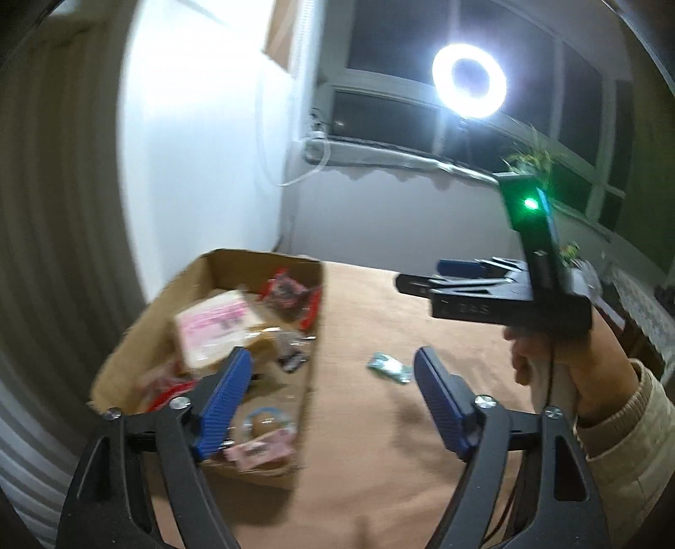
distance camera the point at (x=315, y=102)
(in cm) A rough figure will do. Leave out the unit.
121
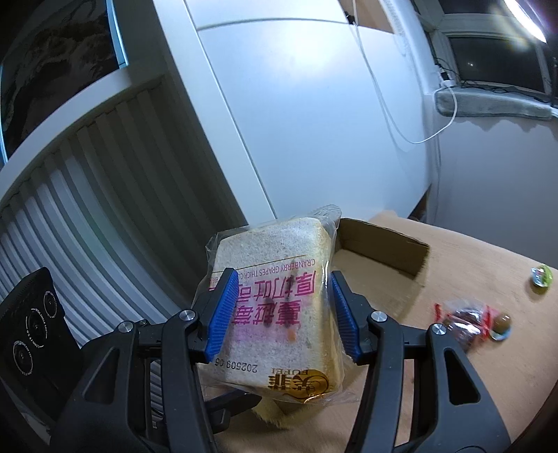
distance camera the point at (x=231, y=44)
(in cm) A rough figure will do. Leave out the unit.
19
